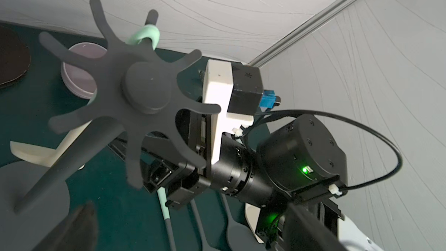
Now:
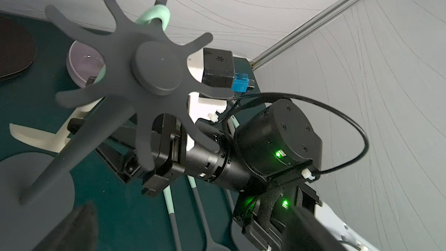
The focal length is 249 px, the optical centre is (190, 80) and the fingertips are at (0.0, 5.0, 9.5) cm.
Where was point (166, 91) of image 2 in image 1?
[155, 110]
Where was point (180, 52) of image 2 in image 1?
[170, 71]
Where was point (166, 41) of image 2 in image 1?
[155, 60]
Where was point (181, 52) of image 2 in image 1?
[170, 70]
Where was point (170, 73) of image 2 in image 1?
[159, 92]
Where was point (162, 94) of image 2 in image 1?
[151, 113]
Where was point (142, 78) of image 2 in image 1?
[131, 98]
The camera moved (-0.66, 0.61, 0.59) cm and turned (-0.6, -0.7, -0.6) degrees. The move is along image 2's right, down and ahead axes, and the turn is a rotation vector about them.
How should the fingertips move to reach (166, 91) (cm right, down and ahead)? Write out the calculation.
Same point in image 1: (155, 110)
Lens distortion: small, but non-square pixels can throw off triangulation
Depth by eye: about 14.3 cm
Right of the camera = (x - centre x) * depth / focal length = (166 - 190) * 14.3 / 249 = -1.4 cm
Down from the camera = (y - centre y) * depth / focal length = (91 - 80) * 14.3 / 249 = 0.6 cm
Offset = (right, down, depth) - fingertips = (-1.4, 0.6, 14.3) - (0.0, 5.0, 9.5) = (-1.4, -4.4, 4.8) cm
Between the fingers? no
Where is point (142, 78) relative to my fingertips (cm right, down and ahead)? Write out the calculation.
Same point in image 1: (131, 98)
Lens distortion: small, but non-square pixels can throw off triangulation
Depth by eye: about 13.8 cm
Right of the camera = (x - centre x) * depth / focal length = (142 - 190) * 13.8 / 249 = -2.7 cm
Down from the camera = (y - centre y) * depth / focal length = (78 - 80) * 13.8 / 249 = -0.1 cm
Offset = (right, down, depth) - fingertips = (-2.7, -0.1, 13.8) - (0.0, 5.0, 9.5) = (-2.7, -5.1, 4.3) cm
Between the fingers? no
